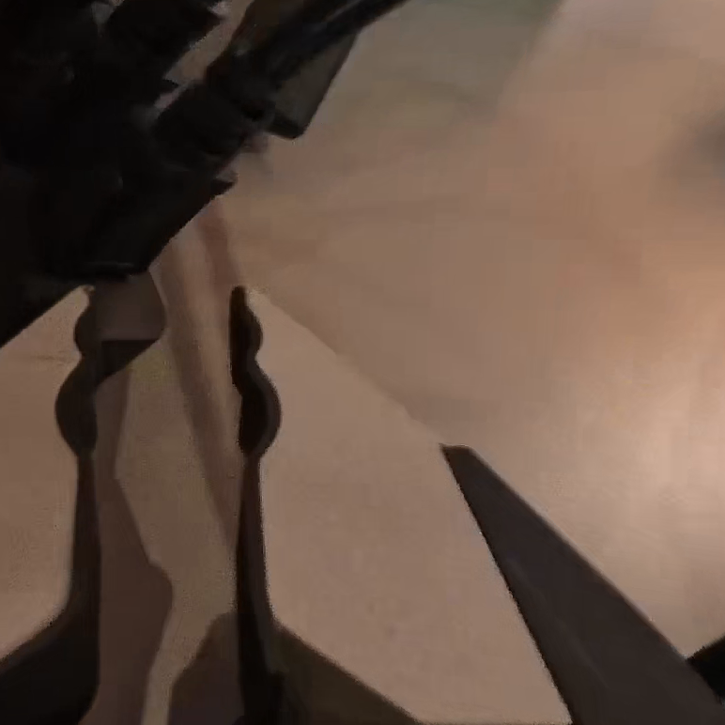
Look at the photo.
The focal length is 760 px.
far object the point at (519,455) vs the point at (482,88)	point at (482,88)
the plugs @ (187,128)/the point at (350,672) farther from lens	plugs @ (187,128)
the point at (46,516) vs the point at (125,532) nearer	point at (46,516)
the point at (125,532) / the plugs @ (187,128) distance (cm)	9.0
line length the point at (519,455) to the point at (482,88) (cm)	14.4
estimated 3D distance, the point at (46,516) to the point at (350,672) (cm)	3.6
